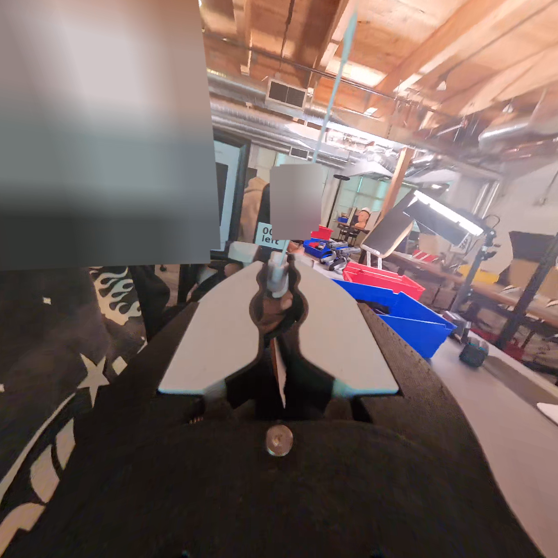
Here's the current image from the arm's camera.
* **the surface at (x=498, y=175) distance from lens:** 4.78 m
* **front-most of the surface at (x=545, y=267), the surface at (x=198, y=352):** the surface at (x=198, y=352)
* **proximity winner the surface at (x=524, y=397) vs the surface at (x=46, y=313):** the surface at (x=46, y=313)
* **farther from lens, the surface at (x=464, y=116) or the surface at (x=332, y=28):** the surface at (x=464, y=116)
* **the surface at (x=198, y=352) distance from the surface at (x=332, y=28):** 4.38 m
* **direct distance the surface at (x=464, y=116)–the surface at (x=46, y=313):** 5.66 m
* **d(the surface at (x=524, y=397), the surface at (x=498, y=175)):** 6.26 m
